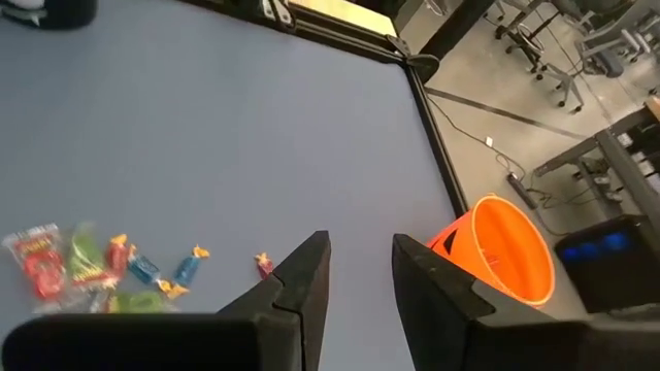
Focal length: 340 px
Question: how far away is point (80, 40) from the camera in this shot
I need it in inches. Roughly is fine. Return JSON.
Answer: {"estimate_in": 16}

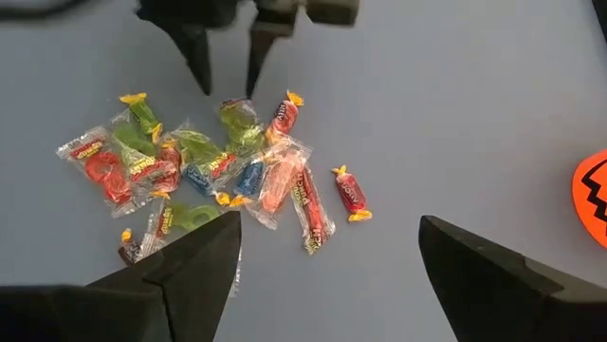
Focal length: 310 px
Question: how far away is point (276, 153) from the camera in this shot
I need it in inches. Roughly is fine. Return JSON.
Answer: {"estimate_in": 11}

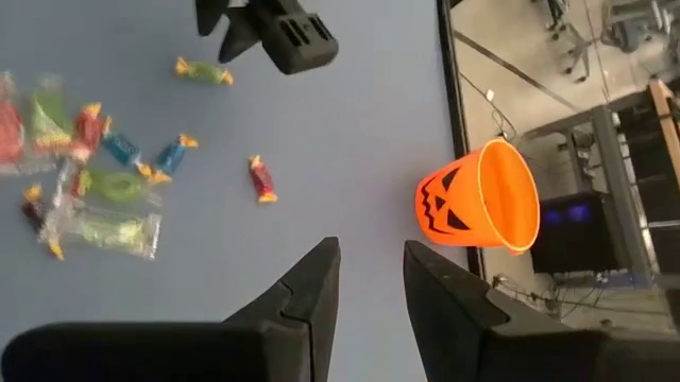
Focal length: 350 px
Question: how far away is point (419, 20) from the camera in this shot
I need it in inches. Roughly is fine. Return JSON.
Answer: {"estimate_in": 24}

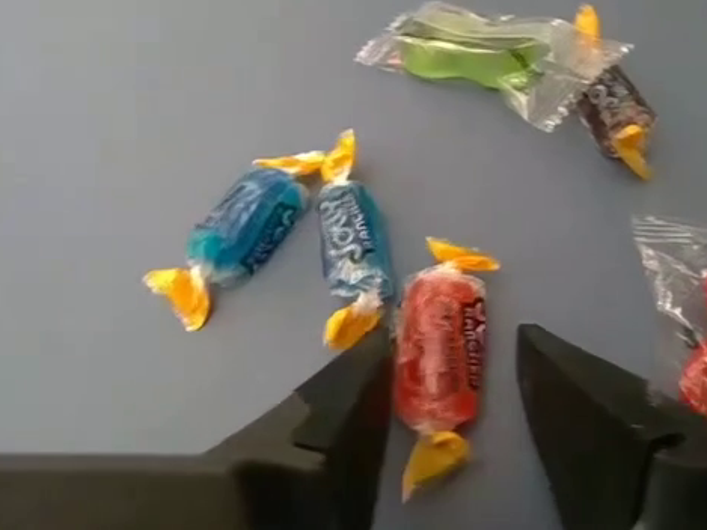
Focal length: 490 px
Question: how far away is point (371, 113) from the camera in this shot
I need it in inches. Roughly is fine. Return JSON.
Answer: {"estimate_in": 6}

